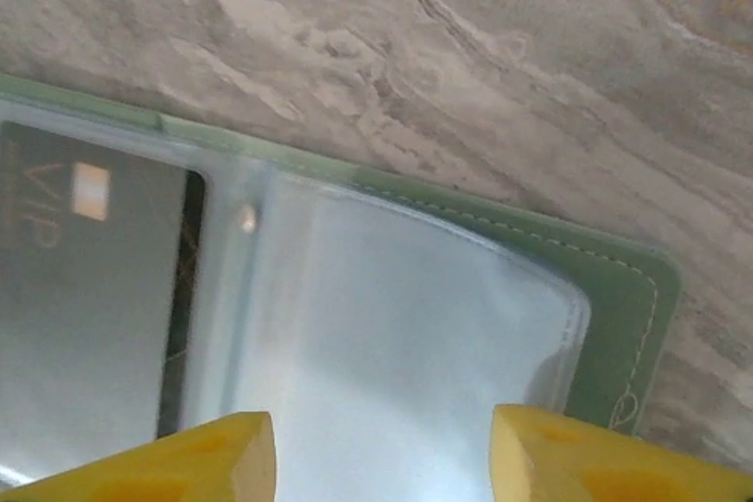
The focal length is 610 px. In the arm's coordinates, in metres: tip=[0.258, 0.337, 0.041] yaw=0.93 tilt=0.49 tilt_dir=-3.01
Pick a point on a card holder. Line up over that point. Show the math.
Card holder: pixel (643, 300)
Where the gripper would land: (427, 379)
Gap right in the picture ≈ 0.038 m
Gap up in the picture ≈ 0.018 m
Picture right, in the arm's axes = (cos(yaw), sin(yaw)) = (cos(0.93), sin(0.93)) = (0.598, 0.802)
Picture up, in the arm's axes = (-sin(yaw), cos(yaw)) = (-0.802, 0.598)
Move = gap right * picture right + gap up * picture up = 0.038 * (0.598, 0.802) + 0.018 * (-0.802, 0.598) = (0.008, 0.041) m
New position = tip + move = (0.258, 0.337) + (0.008, 0.041) = (0.266, 0.378) m
Distance to move = sqrt(0.008^2 + 0.041^2) = 0.042 m
Lined up before moving (within 0.02 m)? 0.042 >= 0.02, so no
